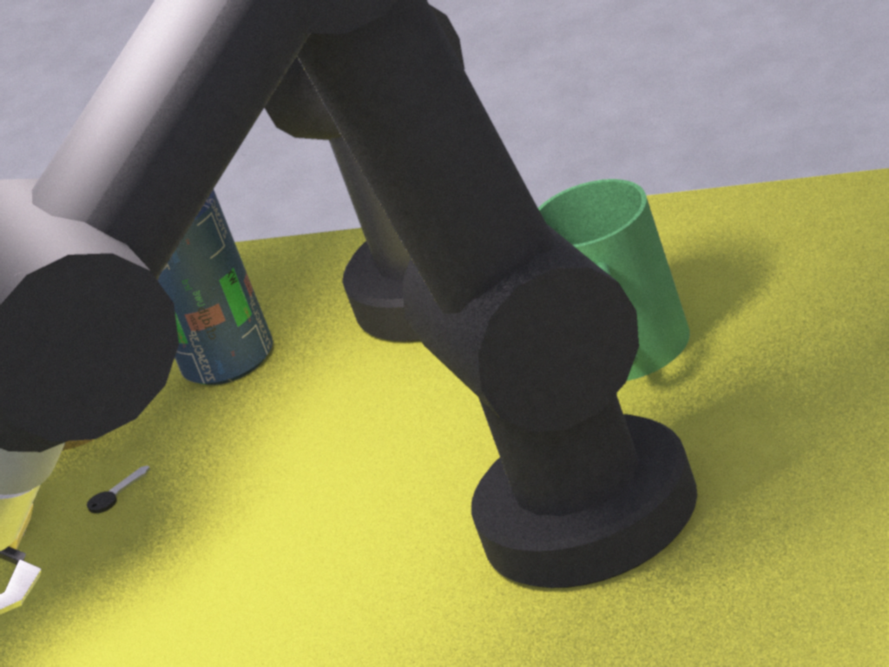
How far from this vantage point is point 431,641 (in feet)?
6.798

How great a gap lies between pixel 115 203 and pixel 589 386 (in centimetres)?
35.9

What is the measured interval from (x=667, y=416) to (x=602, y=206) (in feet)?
0.502

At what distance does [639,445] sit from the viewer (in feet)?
6.930

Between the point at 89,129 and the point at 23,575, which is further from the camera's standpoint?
the point at 23,575

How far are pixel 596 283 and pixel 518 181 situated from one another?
0.072m

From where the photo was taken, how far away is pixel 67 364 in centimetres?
174.5

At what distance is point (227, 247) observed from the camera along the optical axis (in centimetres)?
235.6

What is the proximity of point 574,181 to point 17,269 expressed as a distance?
6.894ft

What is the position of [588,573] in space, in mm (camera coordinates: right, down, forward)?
(84, 140, 2062)

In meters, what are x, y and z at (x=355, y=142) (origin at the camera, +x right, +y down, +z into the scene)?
(-0.049, -0.105, 1.949)

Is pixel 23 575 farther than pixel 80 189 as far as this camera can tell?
Yes

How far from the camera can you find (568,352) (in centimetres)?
200.5

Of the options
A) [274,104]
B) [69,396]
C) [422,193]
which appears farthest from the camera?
[274,104]

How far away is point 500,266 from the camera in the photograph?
198.5 cm

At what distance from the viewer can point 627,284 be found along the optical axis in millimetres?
2209

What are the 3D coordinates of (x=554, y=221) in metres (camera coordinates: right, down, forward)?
(0.070, -0.071, 2.257)

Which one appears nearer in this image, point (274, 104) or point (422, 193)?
point (422, 193)

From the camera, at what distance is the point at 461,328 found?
2002 millimetres

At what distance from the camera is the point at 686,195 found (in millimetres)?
2416

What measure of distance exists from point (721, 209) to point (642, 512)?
0.386 m

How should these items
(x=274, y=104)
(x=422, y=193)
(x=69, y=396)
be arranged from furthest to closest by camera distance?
(x=274, y=104), (x=422, y=193), (x=69, y=396)

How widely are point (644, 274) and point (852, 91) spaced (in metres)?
1.606
